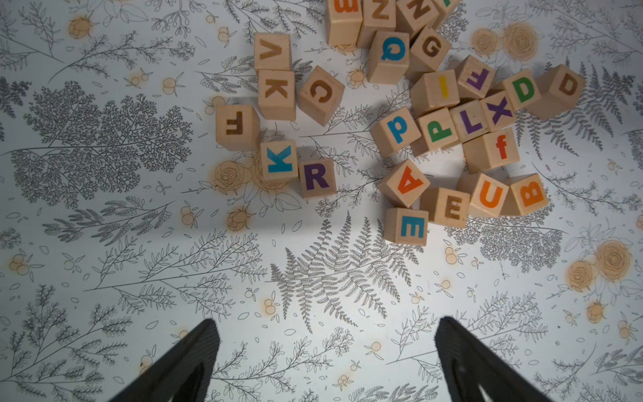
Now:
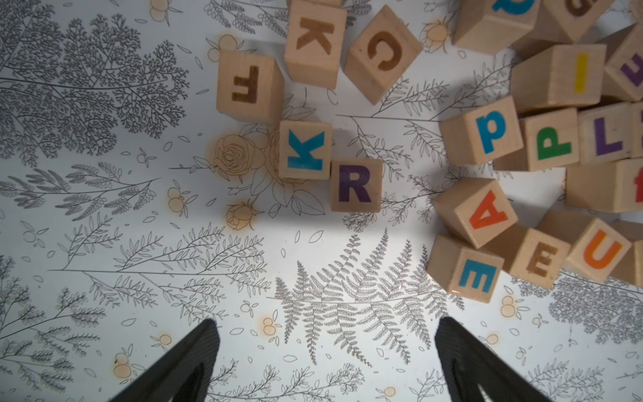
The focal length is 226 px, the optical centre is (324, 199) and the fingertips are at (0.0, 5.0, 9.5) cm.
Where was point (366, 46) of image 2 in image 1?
[309, 90]
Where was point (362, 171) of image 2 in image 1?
[320, 167]
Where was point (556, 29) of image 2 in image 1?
[423, 64]
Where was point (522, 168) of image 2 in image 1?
[425, 150]
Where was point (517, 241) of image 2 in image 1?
[434, 198]
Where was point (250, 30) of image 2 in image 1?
[233, 91]
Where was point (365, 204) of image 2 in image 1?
[325, 189]
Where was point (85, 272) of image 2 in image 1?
[115, 287]
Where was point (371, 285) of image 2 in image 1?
[344, 257]
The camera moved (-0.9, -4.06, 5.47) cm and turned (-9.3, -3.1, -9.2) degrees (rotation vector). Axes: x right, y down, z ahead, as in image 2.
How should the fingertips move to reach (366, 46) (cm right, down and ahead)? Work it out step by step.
Match in image 1: (309, 90)
Lens distortion: small, but non-square pixels can throw off triangulation
Estimated depth ≈ 12.2 cm
Right of the camera ≈ 2.3 cm
Down from the camera ≈ -7.8 cm
From the fingertips = (right, down, depth) - fingertips = (2.3, -7.8, 12.2) - (0.0, 5.0, 9.5) = (2.3, -12.8, 2.7) cm
Between the fingers? no
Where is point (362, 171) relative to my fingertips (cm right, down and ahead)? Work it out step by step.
Match in image 1: (320, 167)
Lens distortion: small
With the camera's turn undone = (320, 167) rotated by (9.3, 3.1, 9.2) degrees = (341, 129)
Disparity in y = 129 - 171 = -42 px
Pixels from centre = 129 - 199 = -70 px
Depth = (focal length * move down - pixels from centre * move ahead) / disparity = (226 * (-4.06) - (-70) * 5.47) / (-42) = (-917.56 - (-382.9)) / (-42) = -534.66 / (-42) = 12.7 cm
Right of the camera = (x - centre x) * depth / focal length = (362 - 324) * 12.7 / 226 = 2.1 cm
Down from the camera = (y - centre y) * depth / focal length = (171 - 199) * 12.7 / 226 = -1.6 cm
From the fingertips = (right, down, depth) - fingertips = (2.1, -1.6, 12.7) - (0.0, 5.0, 9.5) = (2.1, -6.6, 3.2) cm
Between the fingers? no
